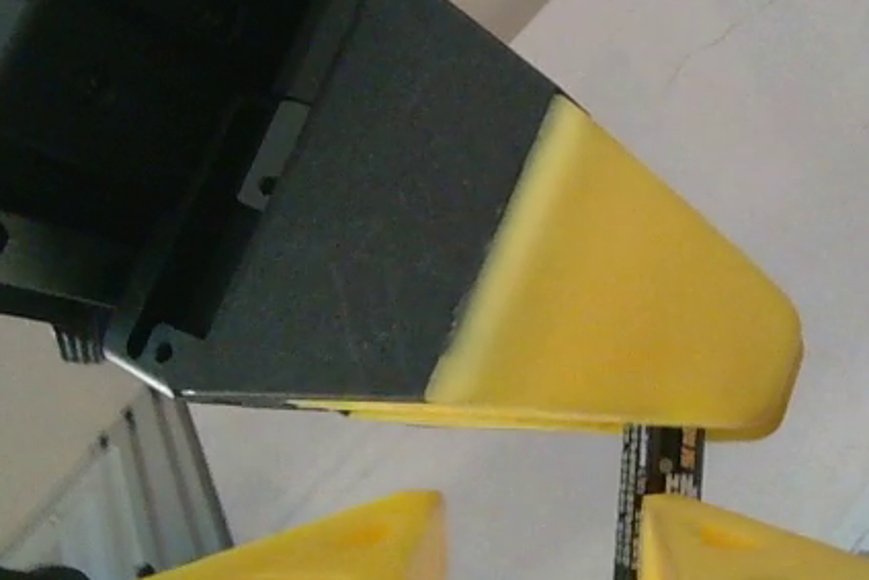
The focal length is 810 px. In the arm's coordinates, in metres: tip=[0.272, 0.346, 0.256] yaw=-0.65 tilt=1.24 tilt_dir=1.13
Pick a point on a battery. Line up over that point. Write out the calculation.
Battery: pixel (656, 468)
Going straight down, the gripper lands: below the picture
Error right in the picture ≈ 0.012 m
Error up in the picture ≈ 0.008 m
Picture right, in the arm's axes = (cos(yaw), sin(yaw)) = (cos(-0.65), sin(-0.65)) = (0.796, -0.605)
Picture up, in the arm's axes = (-sin(yaw), cos(yaw)) = (0.605, 0.796)
Move = error right · picture right + error up · picture up = 0.012 · (0.796, -0.605) + 0.008 · (0.605, 0.796) = (0.014, -0.001) m
Goal = tip + move = (0.272, 0.346) + (0.014, -0.001) = (0.286, 0.345) m
Distance to move = √(0.014² + (-0.001)²) = 0.014 m
Lined up before moving (within 0.02 m)? 0.014 < 0.02, so yes
